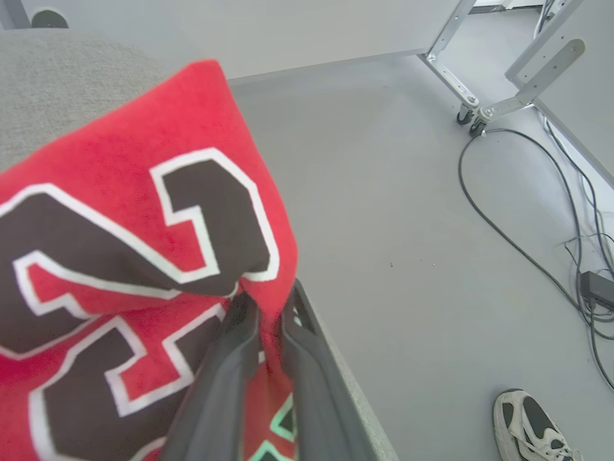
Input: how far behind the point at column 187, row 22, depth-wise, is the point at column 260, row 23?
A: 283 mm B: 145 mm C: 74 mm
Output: C
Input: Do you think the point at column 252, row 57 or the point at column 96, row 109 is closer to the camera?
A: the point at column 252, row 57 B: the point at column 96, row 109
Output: B
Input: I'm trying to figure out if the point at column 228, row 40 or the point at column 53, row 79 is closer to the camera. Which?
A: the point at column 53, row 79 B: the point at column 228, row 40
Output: A
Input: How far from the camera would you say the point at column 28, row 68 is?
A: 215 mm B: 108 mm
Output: A
